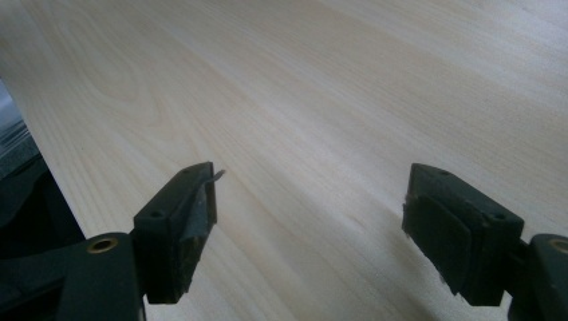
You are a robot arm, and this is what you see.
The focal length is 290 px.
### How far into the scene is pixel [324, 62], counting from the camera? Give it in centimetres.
17.0 cm

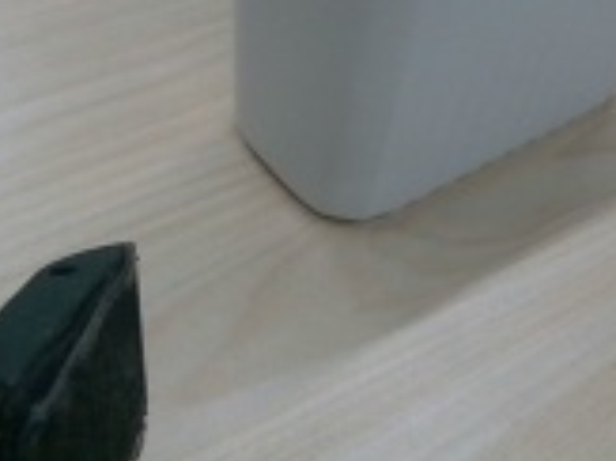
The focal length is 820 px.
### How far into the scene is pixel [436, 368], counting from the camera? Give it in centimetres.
22.5 cm

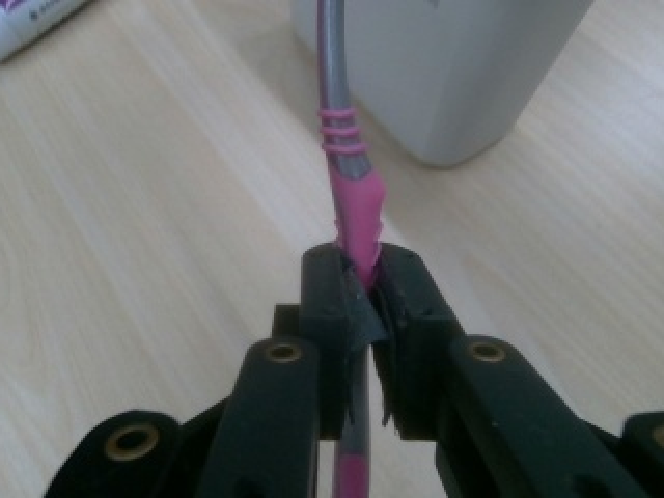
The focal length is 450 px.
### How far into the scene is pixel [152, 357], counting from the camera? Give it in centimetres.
20.1 cm

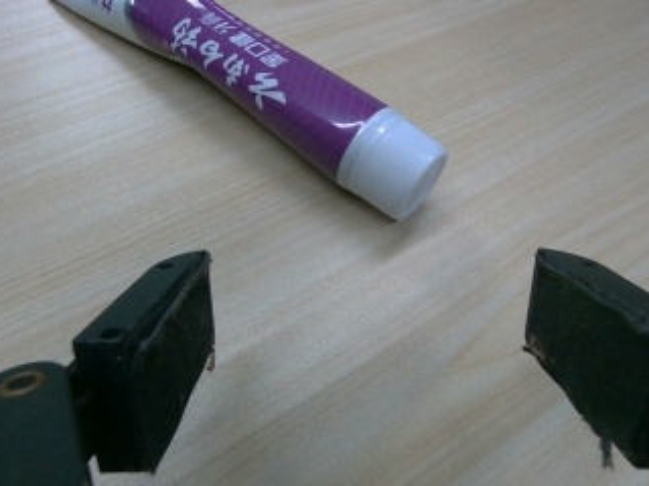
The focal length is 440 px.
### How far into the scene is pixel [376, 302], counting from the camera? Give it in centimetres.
13.3 cm

